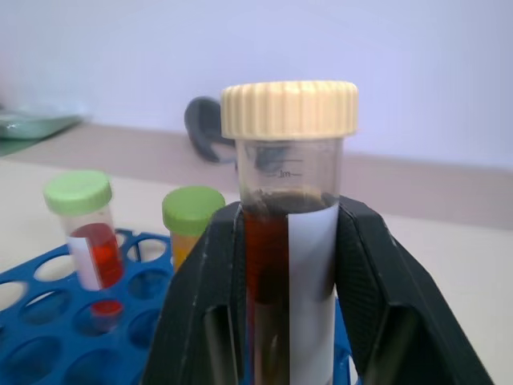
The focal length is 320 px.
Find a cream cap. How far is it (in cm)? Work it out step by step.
Position in the image: (278, 110)
Edge pixels: (221, 110), (357, 110)
Apparent size = 357 - 221 = 136 px
True size ≈ 3.2 cm
Distance = focal length × true size / apparent size = 320 × 3.2 / 136 = 7.5 cm
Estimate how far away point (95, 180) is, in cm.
18.6
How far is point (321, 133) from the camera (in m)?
0.07
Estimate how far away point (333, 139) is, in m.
0.07
